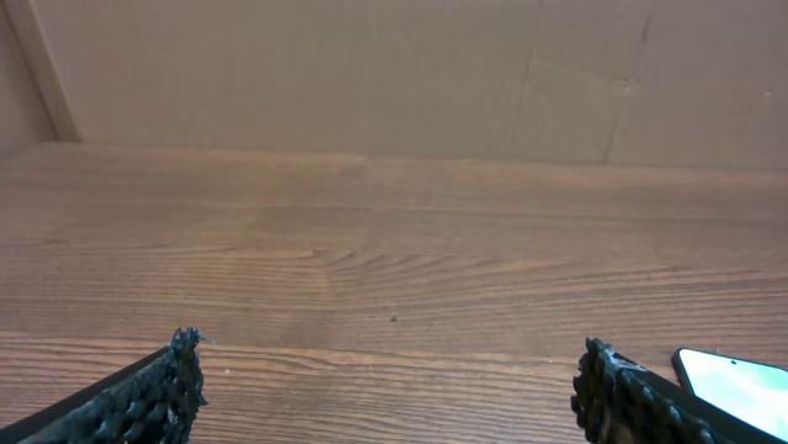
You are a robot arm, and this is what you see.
<question>Camera view: the phone left or right of the gripper?
A. right B. left</question>
<answer>A.</answer>
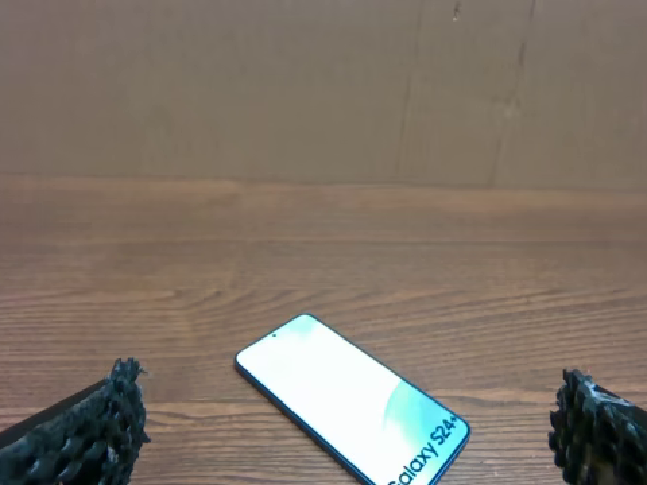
<question>Camera view: the phone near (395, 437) left or right of the gripper?
A. left B. right</question>
<answer>B.</answer>
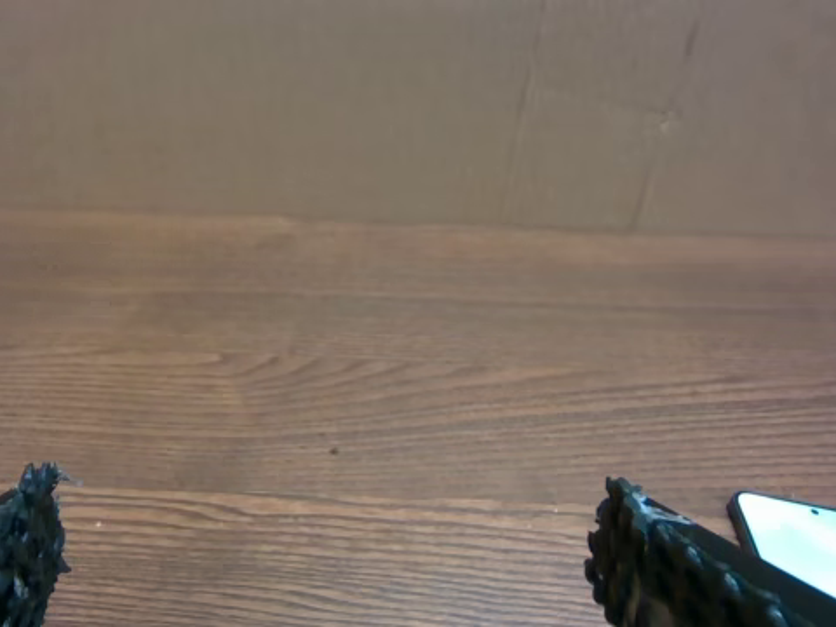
<question>Camera view: the phone left or right of the gripper?
A. right B. left</question>
<answer>A.</answer>
